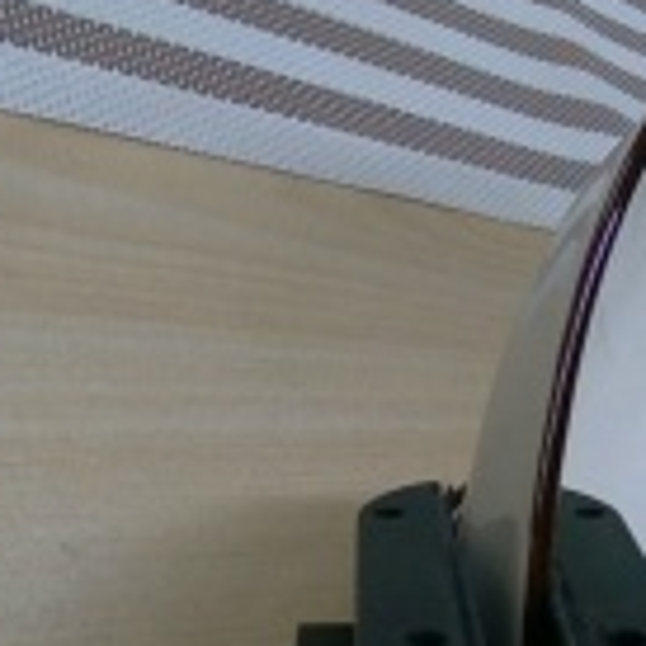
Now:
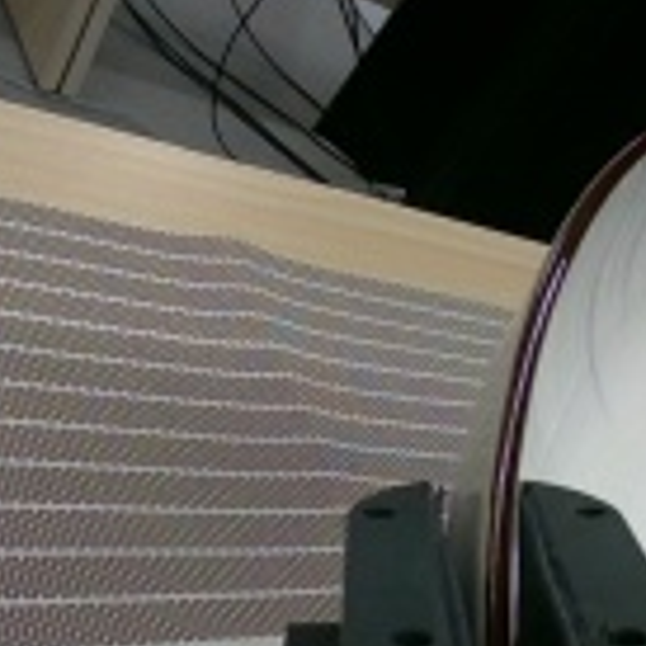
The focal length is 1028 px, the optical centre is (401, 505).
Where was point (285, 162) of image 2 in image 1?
out of view
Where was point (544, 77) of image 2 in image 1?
out of view
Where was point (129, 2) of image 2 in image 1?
out of view
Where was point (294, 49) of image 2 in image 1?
out of view
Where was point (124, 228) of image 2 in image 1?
out of view
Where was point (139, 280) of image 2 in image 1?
out of view
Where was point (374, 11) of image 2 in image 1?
out of view
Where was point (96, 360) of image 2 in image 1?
out of view
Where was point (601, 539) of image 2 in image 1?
on the gripper
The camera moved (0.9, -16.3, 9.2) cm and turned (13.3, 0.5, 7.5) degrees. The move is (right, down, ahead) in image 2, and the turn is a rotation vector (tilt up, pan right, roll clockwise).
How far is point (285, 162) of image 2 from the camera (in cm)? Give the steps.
Same point in image 1: out of view, so can't triangulate
Estimated depth ~ 166.3 cm
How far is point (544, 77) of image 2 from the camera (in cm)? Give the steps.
Same point in image 1: out of view, so can't triangulate
Estimated depth ~ 141.9 cm
